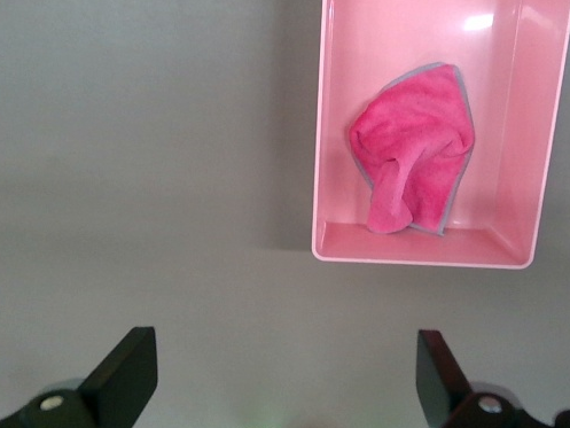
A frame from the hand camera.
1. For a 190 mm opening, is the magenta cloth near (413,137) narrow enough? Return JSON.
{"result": true}
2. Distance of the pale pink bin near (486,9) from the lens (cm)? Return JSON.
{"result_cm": 51.7}
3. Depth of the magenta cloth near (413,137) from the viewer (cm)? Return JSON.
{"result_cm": 53.2}
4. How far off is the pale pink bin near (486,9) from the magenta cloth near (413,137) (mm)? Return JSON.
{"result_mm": 171}
